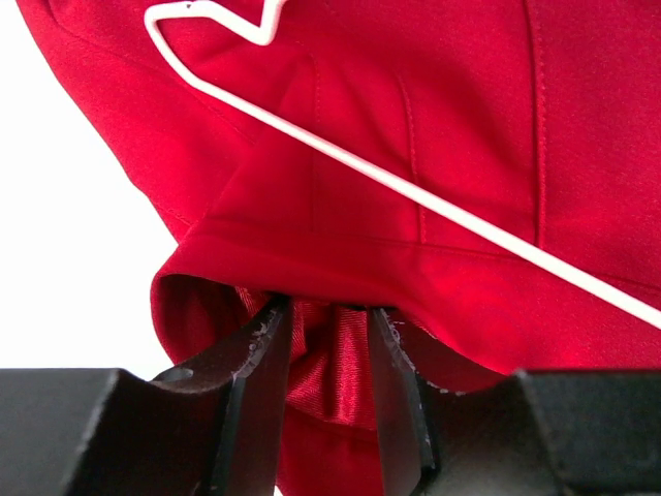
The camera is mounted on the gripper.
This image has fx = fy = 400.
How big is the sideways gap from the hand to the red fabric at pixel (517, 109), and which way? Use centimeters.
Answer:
right by 5.8 cm
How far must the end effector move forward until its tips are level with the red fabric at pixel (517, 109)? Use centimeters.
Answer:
approx. 2.6 cm
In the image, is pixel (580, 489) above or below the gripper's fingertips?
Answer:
below
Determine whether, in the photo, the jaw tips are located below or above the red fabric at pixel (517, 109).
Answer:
below
